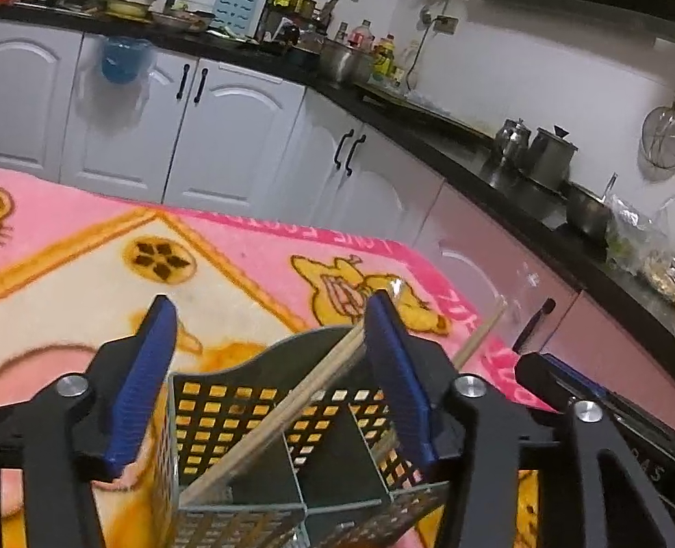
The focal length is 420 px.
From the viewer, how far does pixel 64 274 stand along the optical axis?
14.54 inches

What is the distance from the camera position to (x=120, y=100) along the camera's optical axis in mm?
1186

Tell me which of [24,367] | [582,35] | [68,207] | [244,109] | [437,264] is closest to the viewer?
[24,367]

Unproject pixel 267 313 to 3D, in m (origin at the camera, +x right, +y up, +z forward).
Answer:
(-0.077, -0.045, 0.466)

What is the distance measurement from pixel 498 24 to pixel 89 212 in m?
1.55

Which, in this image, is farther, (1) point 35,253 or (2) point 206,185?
(2) point 206,185

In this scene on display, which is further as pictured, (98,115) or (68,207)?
(98,115)

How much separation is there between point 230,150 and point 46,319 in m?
1.26

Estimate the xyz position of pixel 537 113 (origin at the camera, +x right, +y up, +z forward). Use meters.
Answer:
(0.684, 0.492, 1.221)

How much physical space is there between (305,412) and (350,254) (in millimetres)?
440

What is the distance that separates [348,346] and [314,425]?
2.98 inches

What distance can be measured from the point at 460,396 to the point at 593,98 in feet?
4.36

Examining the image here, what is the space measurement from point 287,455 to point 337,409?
61 millimetres

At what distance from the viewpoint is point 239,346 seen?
1.331 feet

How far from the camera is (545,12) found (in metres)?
1.14

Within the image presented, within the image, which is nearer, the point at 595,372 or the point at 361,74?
the point at 595,372

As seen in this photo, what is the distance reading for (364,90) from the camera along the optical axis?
123.4cm

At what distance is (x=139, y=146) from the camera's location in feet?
4.32

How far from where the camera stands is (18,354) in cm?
27.1

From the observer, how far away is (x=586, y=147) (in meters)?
1.07

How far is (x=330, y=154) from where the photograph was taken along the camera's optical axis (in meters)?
1.27

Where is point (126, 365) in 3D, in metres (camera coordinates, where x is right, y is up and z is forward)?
(-0.046, -0.022, 0.084)

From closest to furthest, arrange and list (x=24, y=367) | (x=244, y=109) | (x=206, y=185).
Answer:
1. (x=24, y=367)
2. (x=244, y=109)
3. (x=206, y=185)
